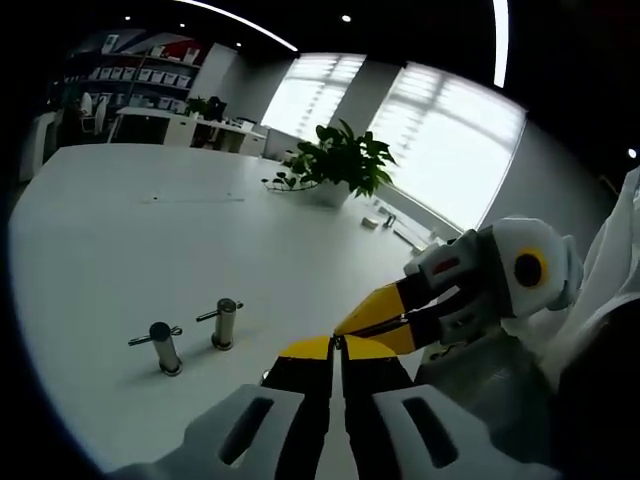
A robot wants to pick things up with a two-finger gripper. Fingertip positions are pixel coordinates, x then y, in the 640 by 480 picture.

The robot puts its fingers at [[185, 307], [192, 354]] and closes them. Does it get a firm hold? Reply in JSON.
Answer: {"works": false, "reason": "blocked"}

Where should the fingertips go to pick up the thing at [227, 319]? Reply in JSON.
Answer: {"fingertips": [[210, 308], [238, 341]]}

